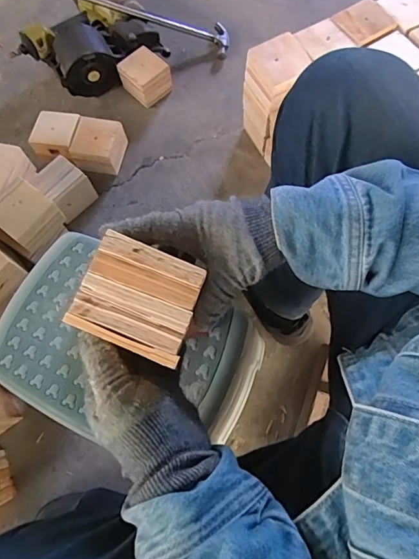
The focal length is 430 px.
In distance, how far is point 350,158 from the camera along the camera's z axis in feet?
1.418

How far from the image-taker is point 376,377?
0.337 m

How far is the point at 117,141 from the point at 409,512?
33.92 inches

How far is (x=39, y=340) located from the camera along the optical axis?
563mm

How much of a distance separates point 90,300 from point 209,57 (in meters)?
0.914

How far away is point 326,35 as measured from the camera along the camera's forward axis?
0.758m

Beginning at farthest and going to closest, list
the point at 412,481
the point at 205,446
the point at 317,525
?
the point at 205,446
the point at 317,525
the point at 412,481

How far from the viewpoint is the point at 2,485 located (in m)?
0.781

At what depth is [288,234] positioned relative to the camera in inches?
14.06

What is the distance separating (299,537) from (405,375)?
0.137 meters

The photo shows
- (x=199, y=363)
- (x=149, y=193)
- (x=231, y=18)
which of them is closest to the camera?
(x=199, y=363)

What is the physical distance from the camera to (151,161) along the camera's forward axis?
0.967 meters

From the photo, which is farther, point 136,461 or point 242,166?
point 242,166

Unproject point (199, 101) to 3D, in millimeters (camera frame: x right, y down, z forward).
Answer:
(-24, -435, 1016)

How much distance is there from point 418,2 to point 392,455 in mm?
868

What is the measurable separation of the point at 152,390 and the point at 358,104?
338 mm

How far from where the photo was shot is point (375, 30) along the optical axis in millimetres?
750

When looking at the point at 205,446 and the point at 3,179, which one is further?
the point at 3,179

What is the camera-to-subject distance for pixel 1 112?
1.027 metres

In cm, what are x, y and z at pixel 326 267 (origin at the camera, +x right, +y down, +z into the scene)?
(10.3, -1.1, 37.7)

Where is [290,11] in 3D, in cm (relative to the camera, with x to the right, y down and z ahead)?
(21.7, -72.1, 109.0)

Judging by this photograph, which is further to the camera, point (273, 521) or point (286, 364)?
point (286, 364)

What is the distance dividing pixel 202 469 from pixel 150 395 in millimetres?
66
